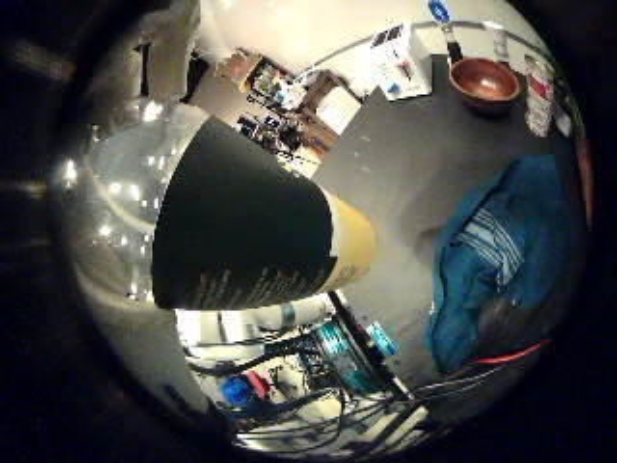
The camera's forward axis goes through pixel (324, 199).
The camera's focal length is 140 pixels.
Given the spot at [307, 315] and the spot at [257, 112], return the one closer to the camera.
the spot at [307, 315]
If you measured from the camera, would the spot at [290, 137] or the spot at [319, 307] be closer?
the spot at [319, 307]
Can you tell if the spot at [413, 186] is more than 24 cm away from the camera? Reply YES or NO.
YES
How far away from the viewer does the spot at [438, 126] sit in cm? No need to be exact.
30 cm
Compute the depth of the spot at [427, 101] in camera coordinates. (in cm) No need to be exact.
34 cm
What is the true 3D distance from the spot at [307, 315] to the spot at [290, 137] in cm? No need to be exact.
324 cm
